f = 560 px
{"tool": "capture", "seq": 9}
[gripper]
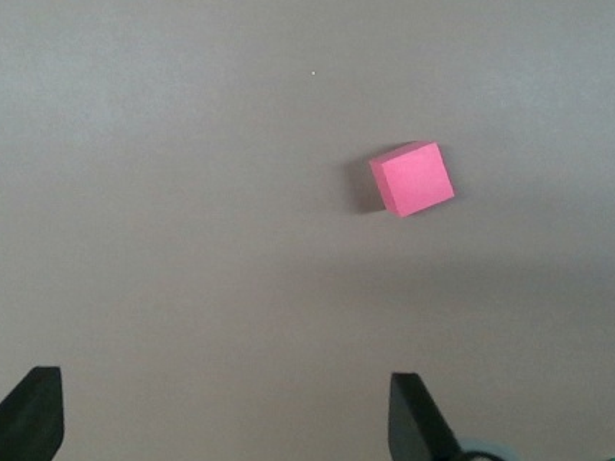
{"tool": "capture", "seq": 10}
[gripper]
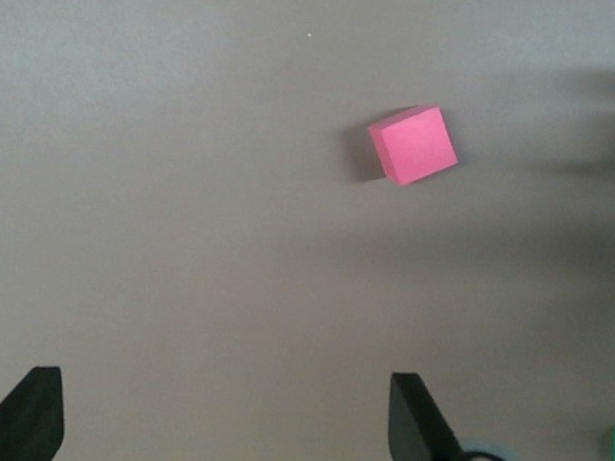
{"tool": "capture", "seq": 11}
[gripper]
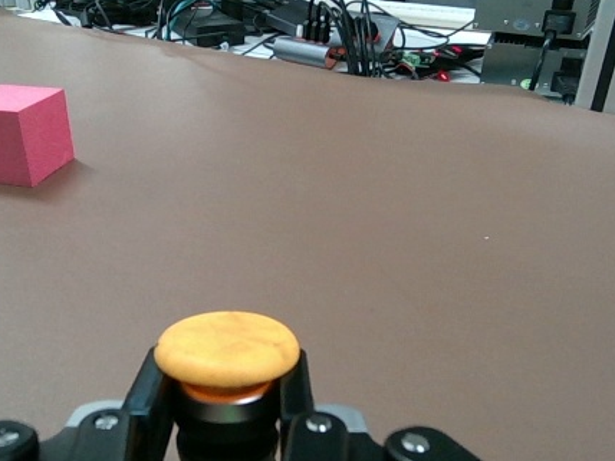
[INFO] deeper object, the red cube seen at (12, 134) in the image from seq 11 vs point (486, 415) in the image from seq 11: the red cube seen at (12, 134) in the image from seq 11
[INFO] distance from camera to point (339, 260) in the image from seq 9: 63.5 cm
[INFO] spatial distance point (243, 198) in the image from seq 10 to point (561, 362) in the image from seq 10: 41.2 cm
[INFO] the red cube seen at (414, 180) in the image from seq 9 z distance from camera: 56.5 cm
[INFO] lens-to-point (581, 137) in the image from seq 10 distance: 61.2 cm
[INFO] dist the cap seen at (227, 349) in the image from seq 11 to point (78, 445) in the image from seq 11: 4.7 cm
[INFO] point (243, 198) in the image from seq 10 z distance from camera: 59.6 cm
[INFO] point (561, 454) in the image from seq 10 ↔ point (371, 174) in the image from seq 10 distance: 41.3 cm
